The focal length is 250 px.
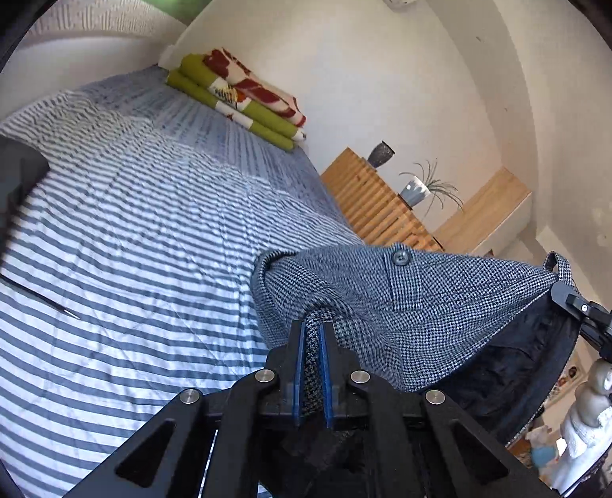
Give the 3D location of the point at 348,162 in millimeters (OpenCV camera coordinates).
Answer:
(271, -561, 1500)

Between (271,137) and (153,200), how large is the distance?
1096 millimetres

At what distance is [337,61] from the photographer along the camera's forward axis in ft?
4.53

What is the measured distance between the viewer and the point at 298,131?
54.99 inches

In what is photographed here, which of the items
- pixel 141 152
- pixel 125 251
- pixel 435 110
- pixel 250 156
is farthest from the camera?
pixel 435 110

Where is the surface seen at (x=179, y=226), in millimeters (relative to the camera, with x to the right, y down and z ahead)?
(-241, -46, 422)

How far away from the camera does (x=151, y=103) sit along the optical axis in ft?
2.30

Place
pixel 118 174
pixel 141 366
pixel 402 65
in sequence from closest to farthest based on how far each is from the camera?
pixel 141 366 < pixel 118 174 < pixel 402 65

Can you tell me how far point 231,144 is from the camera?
0.93m

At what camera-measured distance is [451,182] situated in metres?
2.28

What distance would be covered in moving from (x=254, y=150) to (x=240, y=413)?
1.15m

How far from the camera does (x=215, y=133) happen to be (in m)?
0.91

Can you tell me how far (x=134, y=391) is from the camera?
19.0 cm

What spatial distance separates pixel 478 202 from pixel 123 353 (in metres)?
3.56

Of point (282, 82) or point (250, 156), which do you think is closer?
point (250, 156)

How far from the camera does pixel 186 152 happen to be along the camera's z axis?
0.62 m

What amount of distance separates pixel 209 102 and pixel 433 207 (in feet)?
8.28

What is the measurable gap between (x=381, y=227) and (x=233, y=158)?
2.474ft

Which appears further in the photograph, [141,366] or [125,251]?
[125,251]

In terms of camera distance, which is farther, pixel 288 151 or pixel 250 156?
pixel 288 151

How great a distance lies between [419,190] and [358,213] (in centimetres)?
36.3

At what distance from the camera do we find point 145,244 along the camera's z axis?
1.114ft

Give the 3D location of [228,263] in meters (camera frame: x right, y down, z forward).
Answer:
(-0.149, 0.027, 0.454)
